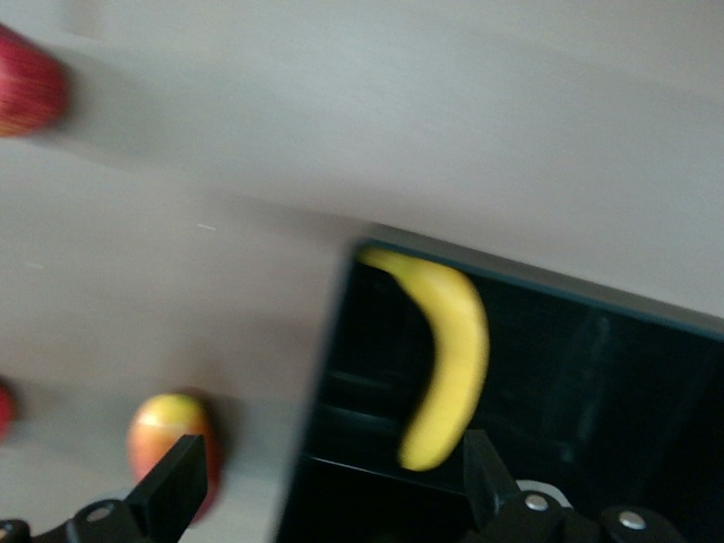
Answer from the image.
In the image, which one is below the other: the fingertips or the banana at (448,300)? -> The fingertips appear below the banana at (448,300) in the image.
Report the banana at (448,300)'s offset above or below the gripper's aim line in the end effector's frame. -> You'd move 34 mm up.
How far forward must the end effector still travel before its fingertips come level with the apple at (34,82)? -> Estimated 116 mm.
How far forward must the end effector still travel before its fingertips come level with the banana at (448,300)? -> Estimated 140 mm.
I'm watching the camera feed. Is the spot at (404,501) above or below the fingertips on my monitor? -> In the shot, the spot at (404,501) is below the fingertips.
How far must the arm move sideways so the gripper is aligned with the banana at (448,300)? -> I'd say 67 mm right.
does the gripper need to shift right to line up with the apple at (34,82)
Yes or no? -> no
